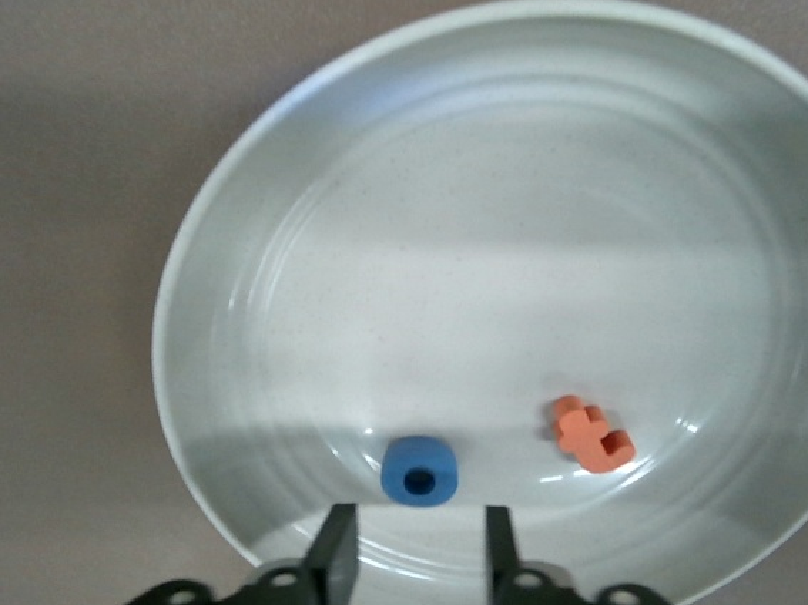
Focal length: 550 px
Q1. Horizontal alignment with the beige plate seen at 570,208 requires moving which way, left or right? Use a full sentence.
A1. Relative to the gripper, the beige plate seen at 570,208 is on the right.

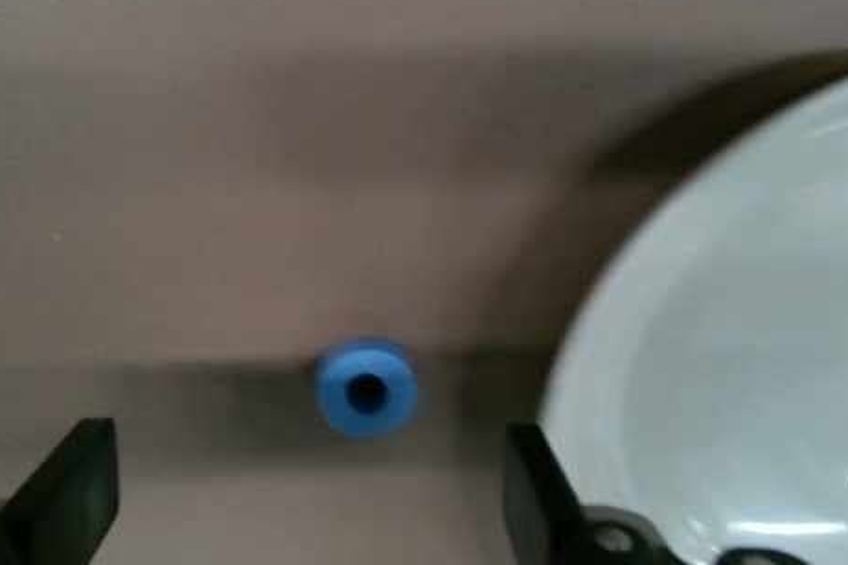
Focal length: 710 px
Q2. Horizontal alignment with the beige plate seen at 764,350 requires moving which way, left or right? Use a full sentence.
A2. Relative to the gripper, the beige plate seen at 764,350 is on the right.

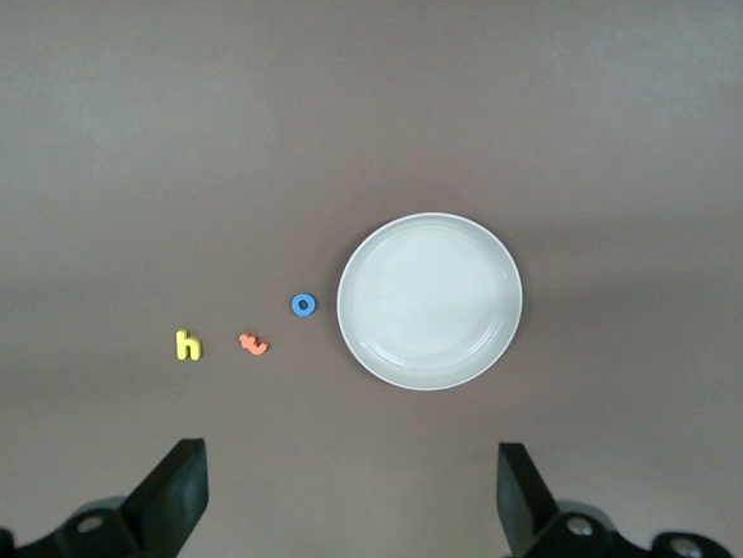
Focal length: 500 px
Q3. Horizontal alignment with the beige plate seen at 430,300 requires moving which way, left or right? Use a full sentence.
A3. Relative to the gripper, the beige plate seen at 430,300 is on the right.

